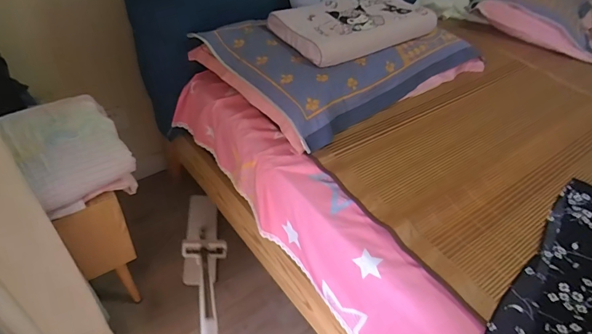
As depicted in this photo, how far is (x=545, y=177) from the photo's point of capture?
846 millimetres

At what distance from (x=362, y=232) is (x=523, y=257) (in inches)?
11.42

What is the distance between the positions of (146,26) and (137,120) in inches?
14.96

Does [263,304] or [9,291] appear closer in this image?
[9,291]

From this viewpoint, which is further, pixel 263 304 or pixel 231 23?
pixel 263 304

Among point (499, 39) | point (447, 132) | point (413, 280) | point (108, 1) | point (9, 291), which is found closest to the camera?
point (413, 280)

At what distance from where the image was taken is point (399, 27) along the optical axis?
1.035 meters

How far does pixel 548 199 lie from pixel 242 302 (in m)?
0.859

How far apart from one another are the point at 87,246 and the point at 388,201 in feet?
2.272

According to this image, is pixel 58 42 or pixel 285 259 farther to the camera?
pixel 58 42

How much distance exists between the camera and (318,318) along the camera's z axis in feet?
2.983

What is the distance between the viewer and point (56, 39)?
108.6 centimetres

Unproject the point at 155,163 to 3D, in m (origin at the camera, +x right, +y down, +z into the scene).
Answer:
(-0.489, -0.012, 1.345)

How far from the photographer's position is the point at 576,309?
24.51 inches

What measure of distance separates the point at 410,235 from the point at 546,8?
106.6cm

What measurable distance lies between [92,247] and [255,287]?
0.507 m

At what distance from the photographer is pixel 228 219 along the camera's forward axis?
1150 mm

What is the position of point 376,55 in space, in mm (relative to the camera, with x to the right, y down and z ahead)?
(212, -291, 1011)

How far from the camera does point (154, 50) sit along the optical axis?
1032 millimetres

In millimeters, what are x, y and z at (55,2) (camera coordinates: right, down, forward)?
(-649, -444, 1042)

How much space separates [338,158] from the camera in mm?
847

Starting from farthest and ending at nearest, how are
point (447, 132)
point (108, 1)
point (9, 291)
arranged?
point (108, 1)
point (447, 132)
point (9, 291)

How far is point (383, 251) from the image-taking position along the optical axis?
28.04 inches
